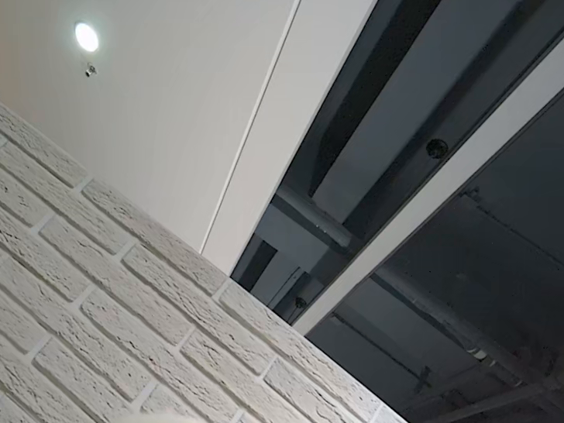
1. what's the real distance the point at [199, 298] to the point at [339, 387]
About 220mm.
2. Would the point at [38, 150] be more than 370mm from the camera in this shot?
Yep.
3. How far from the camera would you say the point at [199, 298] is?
About 717mm.
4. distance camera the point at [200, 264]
About 744mm.
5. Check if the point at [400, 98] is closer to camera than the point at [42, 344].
Nope.
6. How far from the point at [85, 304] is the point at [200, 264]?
About 173mm.
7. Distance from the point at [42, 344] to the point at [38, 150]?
About 294mm.
